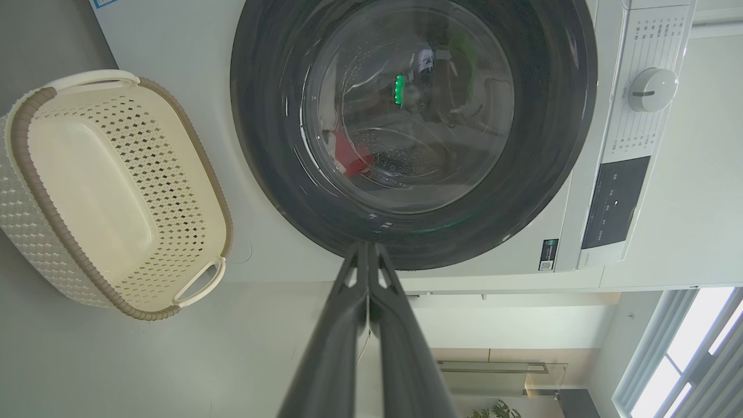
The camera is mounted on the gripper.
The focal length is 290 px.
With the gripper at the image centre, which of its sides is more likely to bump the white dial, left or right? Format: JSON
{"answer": "right"}
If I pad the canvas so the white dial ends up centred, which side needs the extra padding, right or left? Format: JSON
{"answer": "right"}
